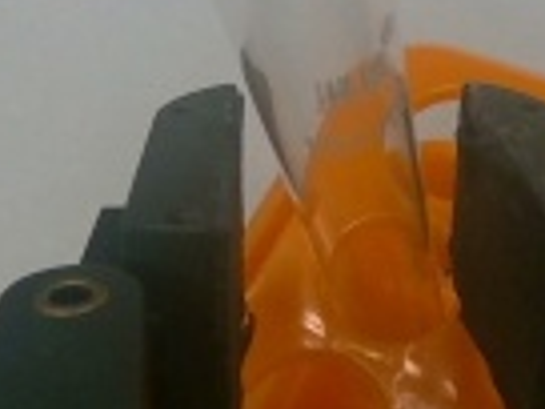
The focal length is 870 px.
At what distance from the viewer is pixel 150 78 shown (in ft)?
0.66

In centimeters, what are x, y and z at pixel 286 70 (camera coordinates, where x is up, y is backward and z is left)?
(1.2, -7.7, -0.1)

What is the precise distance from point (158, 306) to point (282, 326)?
1.47 inches

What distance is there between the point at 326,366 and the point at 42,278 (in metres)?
0.05

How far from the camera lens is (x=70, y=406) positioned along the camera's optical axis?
0.06 m

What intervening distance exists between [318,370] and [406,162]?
34 millimetres

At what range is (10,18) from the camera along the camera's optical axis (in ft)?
0.71

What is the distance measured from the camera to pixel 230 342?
8.1 cm

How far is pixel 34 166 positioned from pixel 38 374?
135 mm

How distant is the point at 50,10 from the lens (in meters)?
0.21

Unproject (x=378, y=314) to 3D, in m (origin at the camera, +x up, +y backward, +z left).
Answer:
(-0.013, -0.102, -0.012)

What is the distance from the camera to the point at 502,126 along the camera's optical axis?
0.09 m

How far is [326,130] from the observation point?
0.269ft

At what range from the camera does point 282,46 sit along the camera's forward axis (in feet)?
0.24

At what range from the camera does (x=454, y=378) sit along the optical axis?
0.10m

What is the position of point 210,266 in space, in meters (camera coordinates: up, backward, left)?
(-0.005, -0.078, 0.005)
